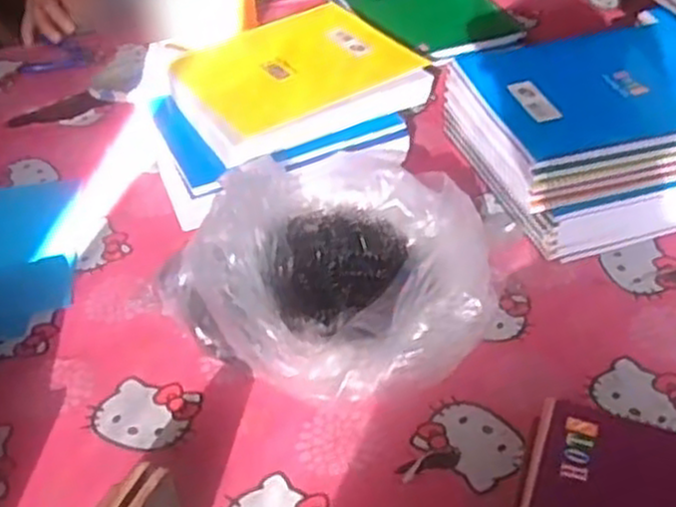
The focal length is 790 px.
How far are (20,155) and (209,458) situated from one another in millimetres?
536

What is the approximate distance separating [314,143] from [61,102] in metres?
0.415

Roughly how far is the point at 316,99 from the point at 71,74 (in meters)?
0.437

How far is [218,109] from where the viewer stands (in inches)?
33.84

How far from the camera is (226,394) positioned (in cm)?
68.9

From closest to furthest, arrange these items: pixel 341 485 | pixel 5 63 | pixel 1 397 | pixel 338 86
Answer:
1. pixel 341 485
2. pixel 1 397
3. pixel 338 86
4. pixel 5 63

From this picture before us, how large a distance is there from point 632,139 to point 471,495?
376 mm

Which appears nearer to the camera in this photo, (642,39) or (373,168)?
(373,168)

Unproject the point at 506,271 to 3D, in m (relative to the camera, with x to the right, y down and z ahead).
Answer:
(0.164, 0.017, 0.778)

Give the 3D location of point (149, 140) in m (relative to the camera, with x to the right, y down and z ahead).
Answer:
(-0.233, -0.139, 0.969)

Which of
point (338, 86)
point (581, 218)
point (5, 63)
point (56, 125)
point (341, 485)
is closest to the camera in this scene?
point (341, 485)

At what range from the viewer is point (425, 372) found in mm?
668

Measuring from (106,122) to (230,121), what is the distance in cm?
25.2

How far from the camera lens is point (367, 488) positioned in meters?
0.615

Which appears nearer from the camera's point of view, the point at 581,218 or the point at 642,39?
the point at 581,218

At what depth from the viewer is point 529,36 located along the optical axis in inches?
46.70

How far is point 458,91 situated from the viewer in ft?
2.845

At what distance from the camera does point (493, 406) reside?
0.671 metres

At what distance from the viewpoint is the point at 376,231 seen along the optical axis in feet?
2.556

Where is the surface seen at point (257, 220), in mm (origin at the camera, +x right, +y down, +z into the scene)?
(-75, -31, 735)

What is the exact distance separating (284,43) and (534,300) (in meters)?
0.448

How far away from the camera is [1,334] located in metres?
0.748

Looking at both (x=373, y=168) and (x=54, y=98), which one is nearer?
(x=373, y=168)
